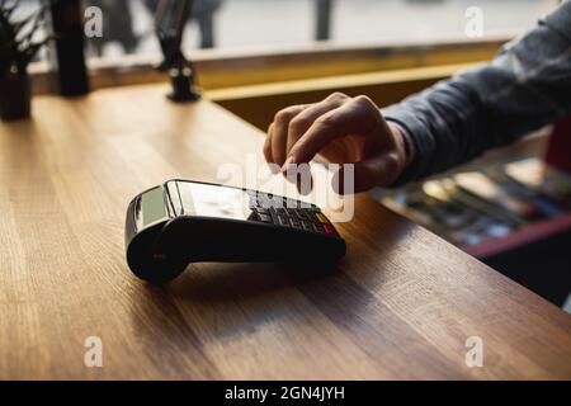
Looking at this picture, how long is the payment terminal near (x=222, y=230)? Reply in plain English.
Around 151 millimeters, longest side.
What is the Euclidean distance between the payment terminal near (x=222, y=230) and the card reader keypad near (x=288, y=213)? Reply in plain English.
It's about 63 millimeters.
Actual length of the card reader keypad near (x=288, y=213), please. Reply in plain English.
Somewhere around 69 millimeters.
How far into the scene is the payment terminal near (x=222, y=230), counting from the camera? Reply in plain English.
565 millimeters or so.
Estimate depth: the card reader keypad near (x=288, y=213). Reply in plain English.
Depth: 607 millimeters.
